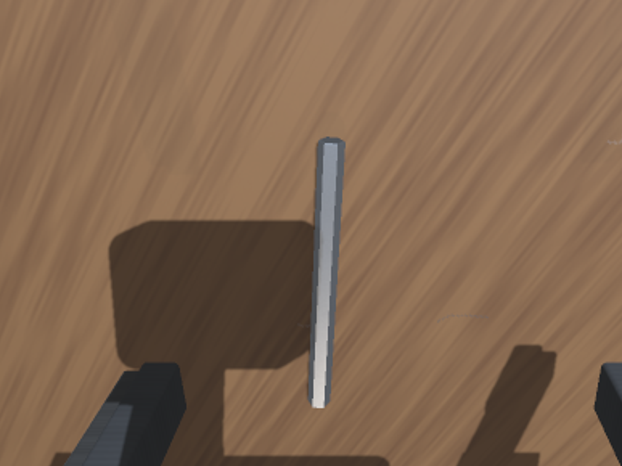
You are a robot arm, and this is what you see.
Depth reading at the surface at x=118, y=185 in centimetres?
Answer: 15.2
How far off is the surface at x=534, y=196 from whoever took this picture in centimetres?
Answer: 14.2
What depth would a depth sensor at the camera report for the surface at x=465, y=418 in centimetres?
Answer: 17.6
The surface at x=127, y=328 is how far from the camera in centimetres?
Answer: 17.2
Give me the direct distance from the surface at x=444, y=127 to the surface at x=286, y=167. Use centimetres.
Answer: 4.0
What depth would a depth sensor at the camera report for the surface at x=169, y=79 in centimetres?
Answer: 13.9
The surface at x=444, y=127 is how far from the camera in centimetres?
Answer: 13.6
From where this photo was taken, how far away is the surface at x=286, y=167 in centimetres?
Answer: 14.5
